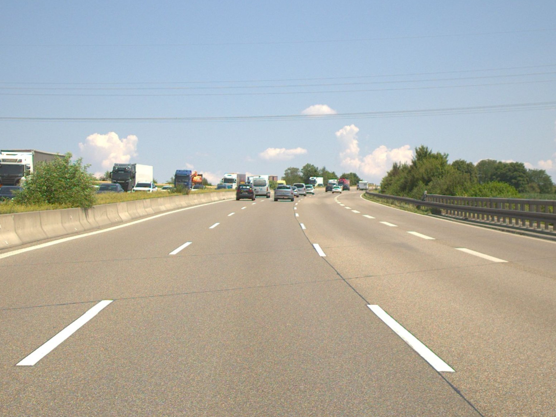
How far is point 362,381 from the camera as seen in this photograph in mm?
9844

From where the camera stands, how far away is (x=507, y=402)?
8936mm

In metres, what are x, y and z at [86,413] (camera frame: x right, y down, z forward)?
(-1.30, 1.38, 8.31)

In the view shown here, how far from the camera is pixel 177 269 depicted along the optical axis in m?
23.1

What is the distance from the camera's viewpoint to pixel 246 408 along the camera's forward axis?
855 cm

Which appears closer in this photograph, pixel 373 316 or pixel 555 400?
pixel 555 400

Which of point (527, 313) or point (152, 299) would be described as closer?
point (527, 313)

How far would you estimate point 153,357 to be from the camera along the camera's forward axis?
11.1 metres

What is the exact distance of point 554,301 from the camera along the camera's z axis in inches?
686

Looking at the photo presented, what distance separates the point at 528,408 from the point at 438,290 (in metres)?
10.5

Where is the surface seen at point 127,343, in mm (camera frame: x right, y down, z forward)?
(-1487, 1319, 12141)

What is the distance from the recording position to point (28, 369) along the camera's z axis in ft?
33.7

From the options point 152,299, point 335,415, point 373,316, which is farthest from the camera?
point 152,299

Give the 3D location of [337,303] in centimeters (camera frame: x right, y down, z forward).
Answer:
(81, 128, 1674)

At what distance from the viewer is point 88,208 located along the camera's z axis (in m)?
42.0

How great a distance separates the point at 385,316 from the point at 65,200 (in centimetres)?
2913

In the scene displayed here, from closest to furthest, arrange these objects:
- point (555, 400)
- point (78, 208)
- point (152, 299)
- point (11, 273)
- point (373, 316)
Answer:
point (555, 400), point (373, 316), point (152, 299), point (11, 273), point (78, 208)

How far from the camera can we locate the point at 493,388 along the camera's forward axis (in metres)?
9.55

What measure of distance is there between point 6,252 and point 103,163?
55.2 ft

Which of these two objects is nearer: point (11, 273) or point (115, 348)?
point (115, 348)

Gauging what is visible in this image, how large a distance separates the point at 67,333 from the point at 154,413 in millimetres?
4638

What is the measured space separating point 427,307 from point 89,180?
28.6 meters

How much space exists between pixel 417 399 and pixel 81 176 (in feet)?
117
